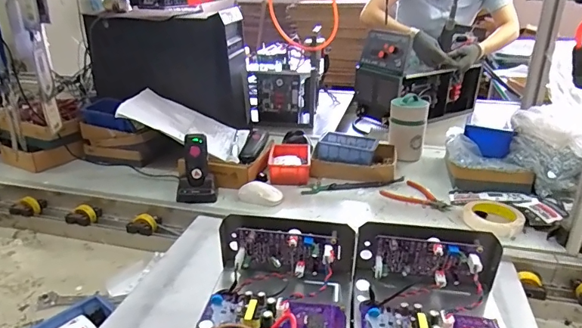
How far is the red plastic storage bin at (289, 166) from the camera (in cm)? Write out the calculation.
Edges: (267, 164), (310, 164)
Actual size ~ 10.8 cm
Size in the image = 310 - 267 = 43 px
Focal length ~ 430 px
Distance = focal length * actual size / size in the image = 430 * 10.8 / 43 = 108.0 cm
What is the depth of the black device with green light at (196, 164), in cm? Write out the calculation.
Edges: (196, 133), (196, 203)
Actual size ~ 15.1 cm
Size in the image = 203 - 133 = 70 px
Distance = focal length * actual size / size in the image = 430 * 15.1 / 70 = 92.8 cm
